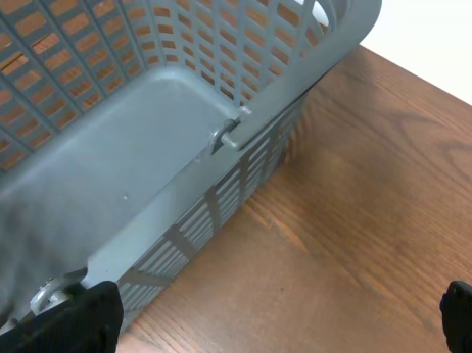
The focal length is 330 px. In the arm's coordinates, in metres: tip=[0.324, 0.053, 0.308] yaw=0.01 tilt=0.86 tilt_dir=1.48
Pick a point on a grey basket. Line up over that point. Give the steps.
Grey basket: at (155, 122)
Where the gripper would land: (246, 319)
Gap right in the picture ≈ -0.134 m
Gap up in the picture ≈ 0.242 m
Picture right, in the arm's axes = (cos(yaw), sin(yaw)) = (cos(0.01), sin(0.01)) = (1.000, 0.010)
Picture up, in the arm's axes = (-sin(yaw), cos(yaw)) = (-0.010, 1.000)
Move = gap right × picture right + gap up × picture up = -0.134 × (1.000, 0.010) + 0.242 × (-0.010, 1.000) = (-0.136, 0.241) m
Goal = tip + move = (0.324, 0.053) + (-0.136, 0.241) = (0.188, 0.294) m
Distance to move = √((-0.136)² + 0.241²) = 0.277 m
Already lined up (within 0.02 m)? 0.277 ≥ 0.02, so no
